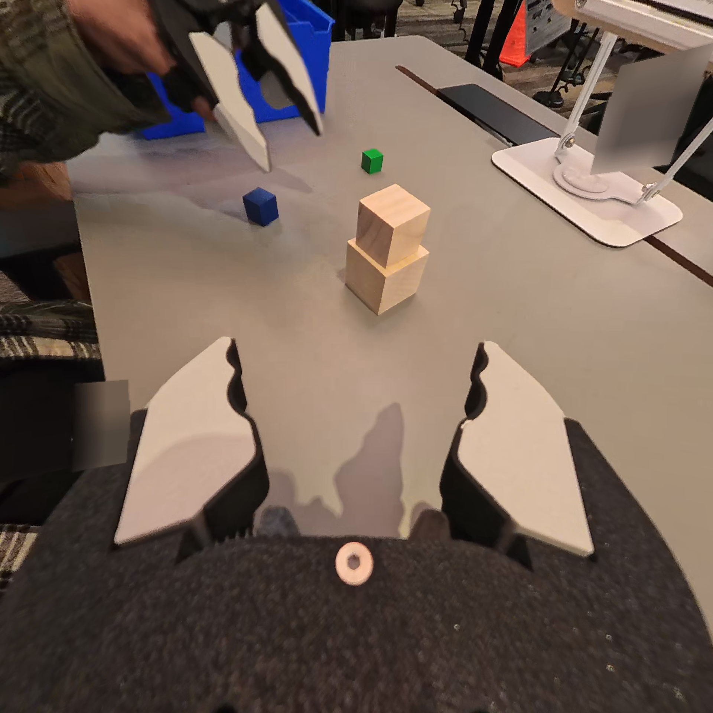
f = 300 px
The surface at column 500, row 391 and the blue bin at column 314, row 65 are 540 millimetres apart.
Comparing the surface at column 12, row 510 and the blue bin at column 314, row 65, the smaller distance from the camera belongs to the surface at column 12, row 510.
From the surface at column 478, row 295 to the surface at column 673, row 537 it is 228 millimetres.
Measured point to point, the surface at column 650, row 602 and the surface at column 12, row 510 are 343 millimetres apart.
